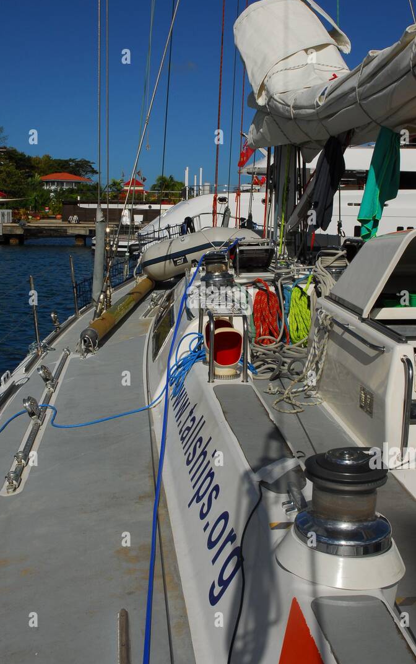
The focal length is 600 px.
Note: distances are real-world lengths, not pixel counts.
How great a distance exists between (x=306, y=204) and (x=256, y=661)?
5.72 meters

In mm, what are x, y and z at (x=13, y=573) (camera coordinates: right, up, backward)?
(-1077, -1339, -3347)

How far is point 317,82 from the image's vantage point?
6.44 meters

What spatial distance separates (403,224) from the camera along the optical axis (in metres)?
17.1

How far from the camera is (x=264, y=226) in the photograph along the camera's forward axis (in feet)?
33.1

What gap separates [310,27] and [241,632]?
22.7 feet

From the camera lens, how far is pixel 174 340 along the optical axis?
19.5 ft

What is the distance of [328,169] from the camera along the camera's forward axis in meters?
6.48

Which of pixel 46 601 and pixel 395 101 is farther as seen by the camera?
pixel 395 101

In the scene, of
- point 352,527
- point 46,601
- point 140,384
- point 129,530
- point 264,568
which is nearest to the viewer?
point 352,527

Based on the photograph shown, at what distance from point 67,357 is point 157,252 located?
4606 millimetres

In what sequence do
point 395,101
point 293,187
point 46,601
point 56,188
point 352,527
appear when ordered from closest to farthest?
point 352,527 → point 46,601 → point 395,101 → point 293,187 → point 56,188

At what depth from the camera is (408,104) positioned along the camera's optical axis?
4.40 metres

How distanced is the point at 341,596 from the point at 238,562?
82cm

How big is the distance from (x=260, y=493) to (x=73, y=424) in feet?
10.2

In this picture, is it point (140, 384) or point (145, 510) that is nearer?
point (145, 510)

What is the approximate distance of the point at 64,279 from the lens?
2655cm

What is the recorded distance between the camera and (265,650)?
2.20 meters

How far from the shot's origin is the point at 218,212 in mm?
19420

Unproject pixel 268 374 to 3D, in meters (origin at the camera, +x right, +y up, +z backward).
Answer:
(0.51, -0.35, -4.96)

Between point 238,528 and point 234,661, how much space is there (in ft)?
2.04

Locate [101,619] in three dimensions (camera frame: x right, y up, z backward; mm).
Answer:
(-514, -1393, -2926)

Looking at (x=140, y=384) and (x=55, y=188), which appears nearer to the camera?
(x=140, y=384)
